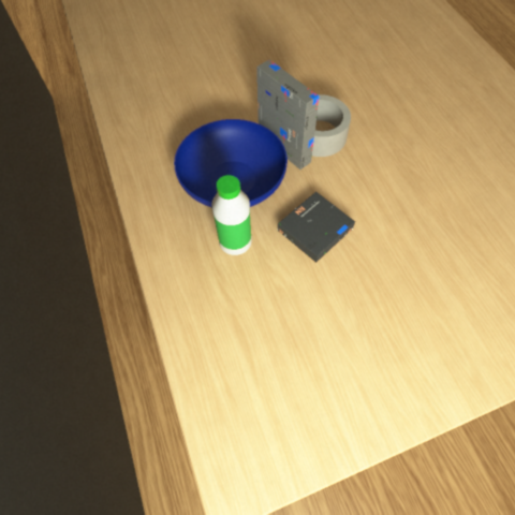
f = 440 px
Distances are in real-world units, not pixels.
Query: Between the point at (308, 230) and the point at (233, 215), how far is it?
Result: 14cm
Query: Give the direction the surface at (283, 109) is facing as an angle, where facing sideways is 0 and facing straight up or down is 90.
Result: 0°
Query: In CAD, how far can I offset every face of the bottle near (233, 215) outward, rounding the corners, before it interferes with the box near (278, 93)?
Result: 15cm
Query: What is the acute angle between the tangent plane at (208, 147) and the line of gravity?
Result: 55°
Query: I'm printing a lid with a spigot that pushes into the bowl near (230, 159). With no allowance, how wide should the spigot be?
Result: 18cm
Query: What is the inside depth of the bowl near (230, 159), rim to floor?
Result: 5cm
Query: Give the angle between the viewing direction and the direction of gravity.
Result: 29°
